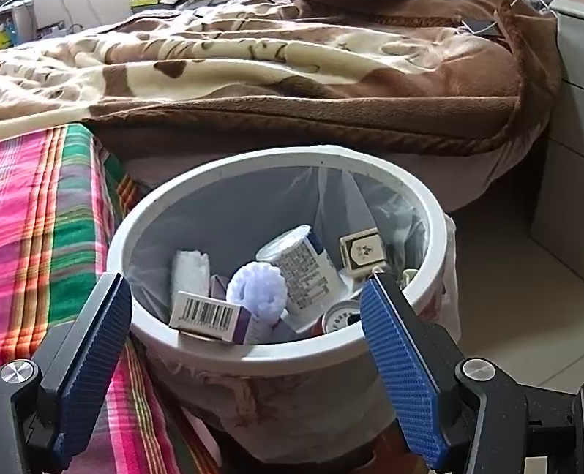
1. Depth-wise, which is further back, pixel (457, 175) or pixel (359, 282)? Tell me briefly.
pixel (457, 175)
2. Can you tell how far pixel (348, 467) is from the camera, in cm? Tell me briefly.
Depth: 40.4 cm.
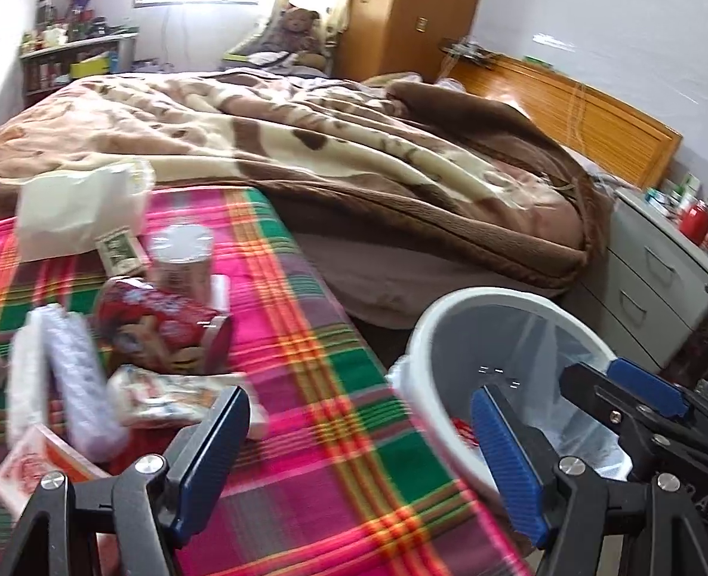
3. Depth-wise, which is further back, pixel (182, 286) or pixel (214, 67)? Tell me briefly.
pixel (214, 67)
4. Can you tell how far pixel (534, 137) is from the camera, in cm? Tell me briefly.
Depth: 98.0 cm.
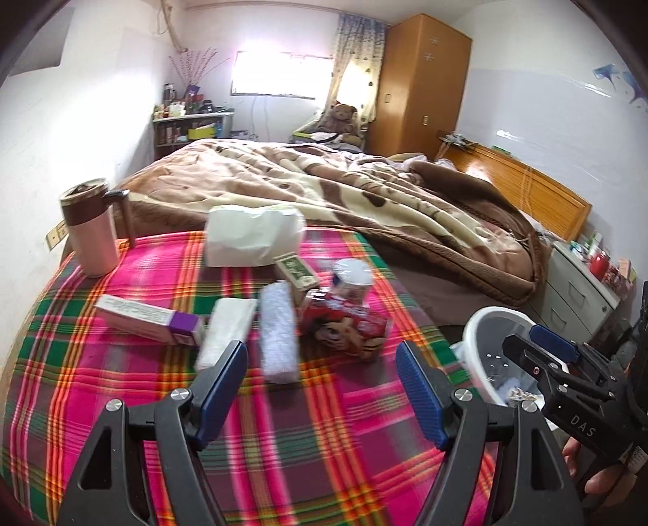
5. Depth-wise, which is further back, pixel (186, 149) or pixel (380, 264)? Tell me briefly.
pixel (186, 149)
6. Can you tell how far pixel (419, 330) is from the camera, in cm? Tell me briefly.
Depth: 29.3 cm.
